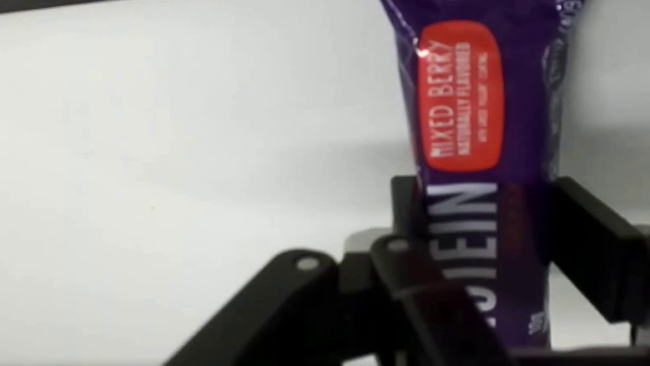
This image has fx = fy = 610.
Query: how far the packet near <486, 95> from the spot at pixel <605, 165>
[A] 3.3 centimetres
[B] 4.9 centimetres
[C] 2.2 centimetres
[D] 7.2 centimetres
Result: D
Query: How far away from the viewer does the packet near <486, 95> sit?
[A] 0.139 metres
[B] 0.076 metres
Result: A
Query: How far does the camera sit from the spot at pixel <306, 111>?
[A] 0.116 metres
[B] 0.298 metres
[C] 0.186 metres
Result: C
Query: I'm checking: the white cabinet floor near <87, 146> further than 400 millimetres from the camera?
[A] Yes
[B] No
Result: B
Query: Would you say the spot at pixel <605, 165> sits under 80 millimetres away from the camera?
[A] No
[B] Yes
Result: A
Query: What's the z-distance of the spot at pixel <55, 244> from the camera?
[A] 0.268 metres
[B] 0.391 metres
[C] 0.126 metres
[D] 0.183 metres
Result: A
